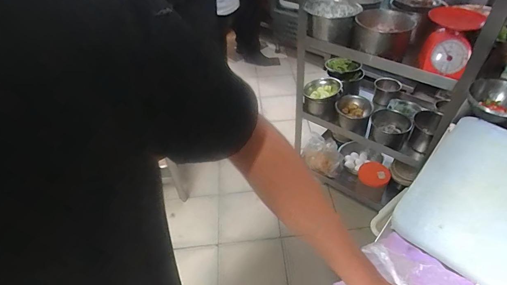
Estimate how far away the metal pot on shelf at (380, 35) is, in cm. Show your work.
Opposite edges: (354, 24), (410, 40)
Real span ≈ 20.4 cm
Span in pixels = sqrt((410 - 354)^2 + (40 - 24)^2) = 58 px
Focal length ≈ 310 px
Distance from the camera = focal length * real span / span in pixels = 310 * 20.4 / 58 = 109.0 cm
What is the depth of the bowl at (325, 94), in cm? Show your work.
Opposite edges: (322, 77), (322, 117)
Real span ≈ 18.0 cm
Span in pixels = 117 - 77 = 40 px
Distance from the camera = focal length * real span / span in pixels = 310 * 18.0 / 40 = 139.5 cm
